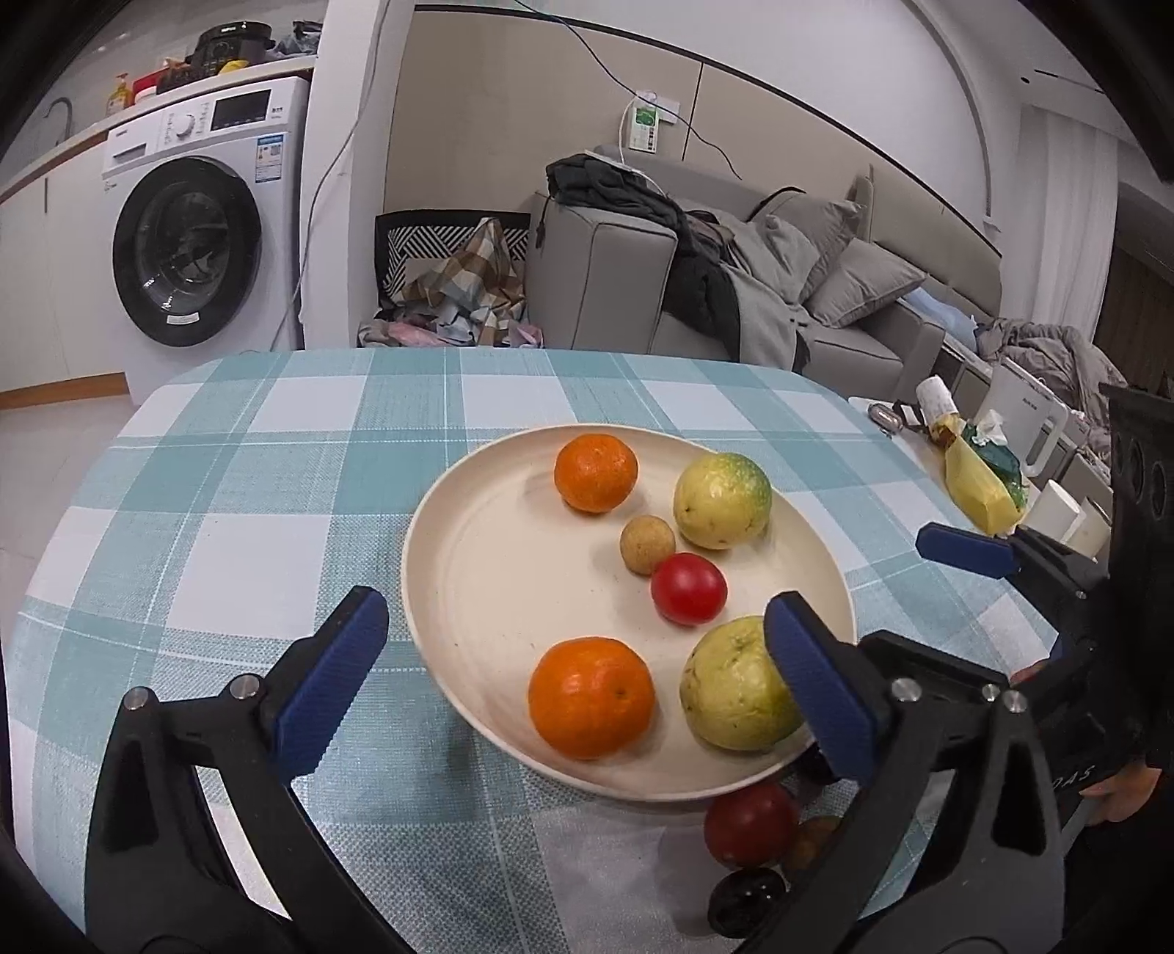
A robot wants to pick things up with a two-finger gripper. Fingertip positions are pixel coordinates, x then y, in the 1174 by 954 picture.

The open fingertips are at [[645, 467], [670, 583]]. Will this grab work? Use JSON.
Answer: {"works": false, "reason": "slips"}

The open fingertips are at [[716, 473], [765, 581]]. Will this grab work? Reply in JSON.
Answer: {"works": true}

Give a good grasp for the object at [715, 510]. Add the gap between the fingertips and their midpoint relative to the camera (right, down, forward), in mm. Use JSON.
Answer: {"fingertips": [[655, 498], [771, 539]], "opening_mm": 63, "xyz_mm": [70, 30, 213]}

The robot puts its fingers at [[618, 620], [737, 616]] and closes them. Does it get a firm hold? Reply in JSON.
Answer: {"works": true}

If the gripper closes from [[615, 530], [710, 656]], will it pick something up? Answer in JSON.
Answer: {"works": true}

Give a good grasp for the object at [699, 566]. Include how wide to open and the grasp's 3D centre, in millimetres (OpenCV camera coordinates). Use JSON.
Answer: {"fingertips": [[610, 533], [720, 647]], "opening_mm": 76, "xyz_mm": [39, 56, 191]}

